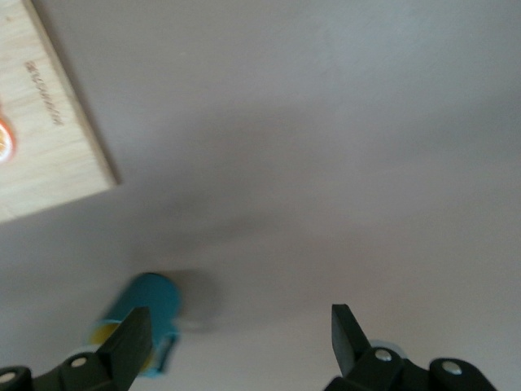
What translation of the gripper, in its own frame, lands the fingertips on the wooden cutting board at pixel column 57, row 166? Left 9.0 inches, up 2.8 inches, forward 8.5 inches.
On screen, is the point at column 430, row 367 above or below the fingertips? Below.
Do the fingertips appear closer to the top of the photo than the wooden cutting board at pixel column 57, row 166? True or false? False.
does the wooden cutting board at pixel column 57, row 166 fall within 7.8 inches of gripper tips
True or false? False.
